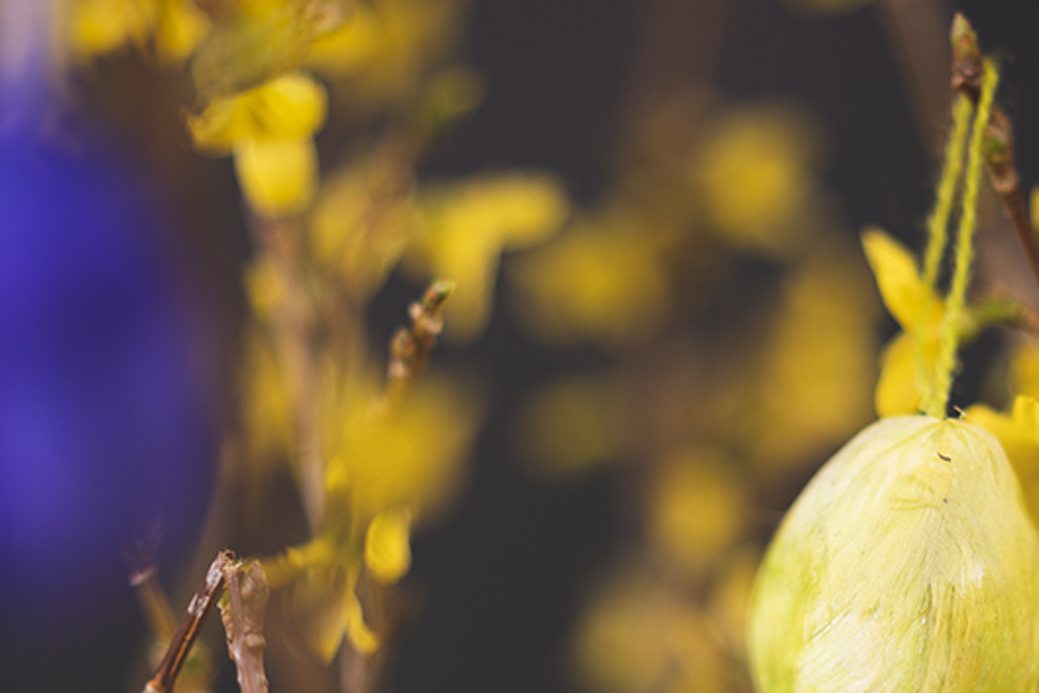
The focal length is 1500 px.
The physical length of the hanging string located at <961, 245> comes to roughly 4.6 centimeters.
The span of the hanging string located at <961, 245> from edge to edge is 0.6 centimeters.
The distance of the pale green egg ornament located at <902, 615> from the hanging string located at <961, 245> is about 4.8 centimeters.
